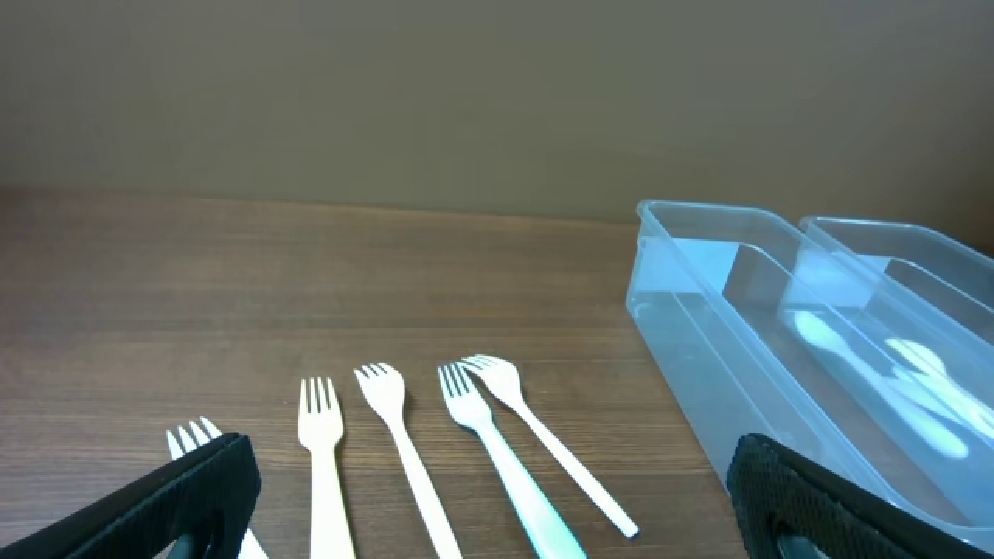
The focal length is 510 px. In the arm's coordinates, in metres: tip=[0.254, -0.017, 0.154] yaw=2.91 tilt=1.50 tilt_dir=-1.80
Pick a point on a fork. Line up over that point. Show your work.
Fork: pixel (522, 488)
Going straight down, the gripper lands: below the picture
Gap right in the picture: about 0.032 m
Gap up in the picture: about 0.122 m
Picture right, in the arm's axes = (cos(yaw), sin(yaw)) = (cos(2.91), sin(2.91)) = (-0.973, 0.230)
Picture up, in the arm's axes = (-sin(yaw), cos(yaw)) = (-0.230, -0.973)
Move = gap right * picture right + gap up * picture up = 0.032 * (-0.973, 0.230) + 0.122 * (-0.230, -0.973) = (-0.059, -0.111) m
New position = tip + move = (0.254, -0.017) + (-0.059, -0.111) = (0.195, -0.128) m
Length of the move = sqrt((-0.059)^2 + (-0.111)^2) = 0.126 m
Lined up before the move (within 0.02 m)? 0.126 >= 0.02, so no
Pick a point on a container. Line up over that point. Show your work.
Container: pixel (785, 340)
Going straight down, the gripper lands: below the picture
Gap right in the picture: about 0.277 m
Gap up in the picture: about 0.301 m
Picture right, in the arm's axes = (cos(yaw), sin(yaw)) = (cos(2.91), sin(2.91)) = (-0.973, 0.230)
Picture up, in the arm's axes = (-sin(yaw), cos(yaw)) = (-0.230, -0.973)
Move = gap right * picture right + gap up * picture up = 0.277 * (-0.973, 0.230) + 0.301 * (-0.230, -0.973) = (-0.339, -0.229) m
New position = tip + move = (0.254, -0.017) + (-0.339, -0.229) = (-0.085, -0.246) m
Length of the move = sqrt((-0.339)^2 + (-0.229)^2) = 0.409 m
Lined up before the move (within 0.02 m)? 0.409 >= 0.02, so no
